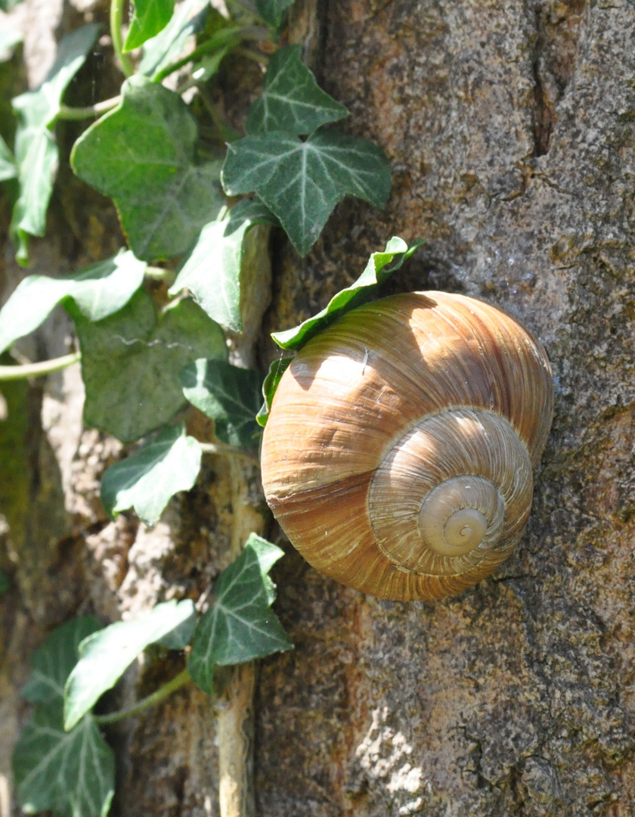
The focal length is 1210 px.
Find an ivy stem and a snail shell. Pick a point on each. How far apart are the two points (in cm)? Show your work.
Ivy stem: pixel (147, 700), depth ≈ 17.7 cm
Snail shell: pixel (409, 443), depth ≈ 14.1 cm
Offset in the image plane ≈ 5.3 cm
Depth offset = 17.7 - 14.1 = 3.6 cm
Straight-line distance = sqrt(offset in the image plane^2 + depth offset^2) = sqrt(5.3^2 + 3.6^2) = 6.4 cm
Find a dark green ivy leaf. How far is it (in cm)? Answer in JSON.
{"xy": [42, 136], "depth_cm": 18.8}
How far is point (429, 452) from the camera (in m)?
0.140
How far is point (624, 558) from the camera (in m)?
0.152
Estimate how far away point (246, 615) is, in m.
0.162
